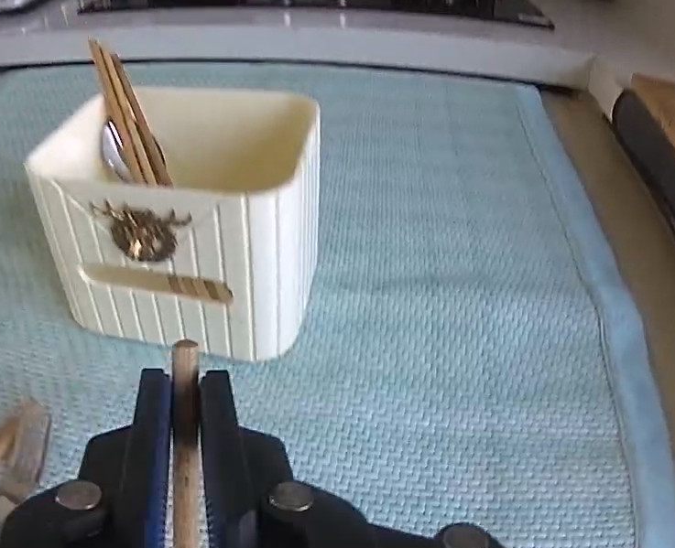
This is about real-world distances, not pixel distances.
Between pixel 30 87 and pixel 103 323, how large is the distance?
1.728 ft

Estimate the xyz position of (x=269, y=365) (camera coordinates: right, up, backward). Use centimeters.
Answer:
(-4.1, -5.7, -34.9)

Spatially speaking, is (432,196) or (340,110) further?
(340,110)

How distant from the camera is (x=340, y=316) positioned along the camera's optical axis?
1.259 feet

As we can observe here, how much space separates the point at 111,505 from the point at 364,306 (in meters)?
0.324

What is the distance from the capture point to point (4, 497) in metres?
0.247

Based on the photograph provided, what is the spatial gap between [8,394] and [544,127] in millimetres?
601

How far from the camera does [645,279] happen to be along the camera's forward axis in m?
0.428

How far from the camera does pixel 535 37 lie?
70.3 cm

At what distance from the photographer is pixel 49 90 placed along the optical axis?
664 mm

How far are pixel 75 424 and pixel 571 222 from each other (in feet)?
1.407

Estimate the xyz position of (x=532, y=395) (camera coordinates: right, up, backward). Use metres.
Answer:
(0.128, -0.077, -0.341)

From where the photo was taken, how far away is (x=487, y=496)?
0.944 feet

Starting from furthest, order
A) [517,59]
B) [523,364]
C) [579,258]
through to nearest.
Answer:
[517,59]
[579,258]
[523,364]

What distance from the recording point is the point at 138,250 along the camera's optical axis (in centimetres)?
29.2

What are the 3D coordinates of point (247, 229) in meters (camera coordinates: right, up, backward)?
(-0.045, 0.022, -0.277)

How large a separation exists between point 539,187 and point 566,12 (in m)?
0.521

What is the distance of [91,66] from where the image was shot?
721mm

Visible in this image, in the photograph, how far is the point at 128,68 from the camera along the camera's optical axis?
0.704 metres

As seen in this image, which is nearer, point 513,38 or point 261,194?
point 261,194

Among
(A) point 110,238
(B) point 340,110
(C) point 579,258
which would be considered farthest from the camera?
(B) point 340,110

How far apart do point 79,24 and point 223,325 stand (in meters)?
0.652

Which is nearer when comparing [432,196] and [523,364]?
[523,364]
